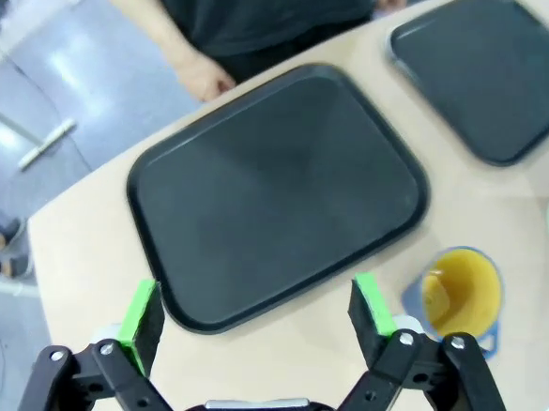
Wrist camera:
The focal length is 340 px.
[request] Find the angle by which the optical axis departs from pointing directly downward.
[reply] roughly 20 degrees
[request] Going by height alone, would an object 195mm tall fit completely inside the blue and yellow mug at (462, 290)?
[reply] no
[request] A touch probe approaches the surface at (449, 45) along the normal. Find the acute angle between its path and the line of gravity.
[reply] roughly 0 degrees
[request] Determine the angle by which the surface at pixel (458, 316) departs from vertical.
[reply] roughly 5 degrees
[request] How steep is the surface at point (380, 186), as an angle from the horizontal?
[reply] roughly 1 degree
